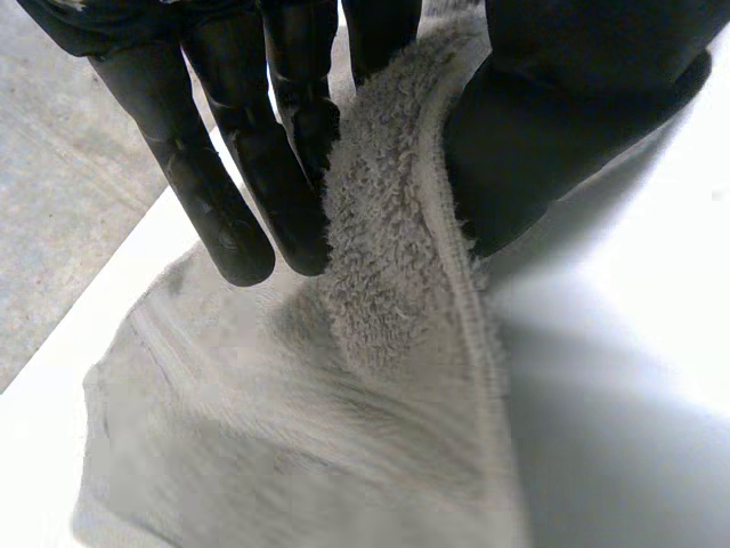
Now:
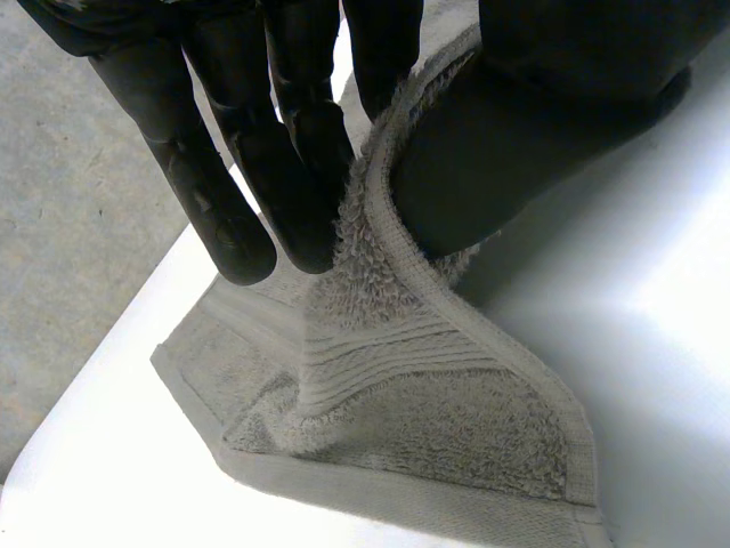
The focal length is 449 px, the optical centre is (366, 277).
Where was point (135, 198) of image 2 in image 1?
[9, 276]
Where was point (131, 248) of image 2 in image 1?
[4, 332]
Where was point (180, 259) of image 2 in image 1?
[62, 344]
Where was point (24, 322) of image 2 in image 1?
out of view
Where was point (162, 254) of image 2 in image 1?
[44, 336]
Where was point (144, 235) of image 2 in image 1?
[21, 317]
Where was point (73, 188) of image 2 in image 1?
out of view
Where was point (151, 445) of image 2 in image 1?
out of view
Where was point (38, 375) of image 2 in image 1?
out of view
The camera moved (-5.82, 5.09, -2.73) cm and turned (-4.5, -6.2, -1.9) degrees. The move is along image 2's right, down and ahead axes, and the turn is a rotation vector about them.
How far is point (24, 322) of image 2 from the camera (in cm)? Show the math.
Same point in image 1: out of view, so can't triangulate
Estimated depth ≈ 56.9 cm
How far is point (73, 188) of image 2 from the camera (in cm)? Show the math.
Same point in image 1: out of view, so can't triangulate
Estimated depth ≈ 57.6 cm
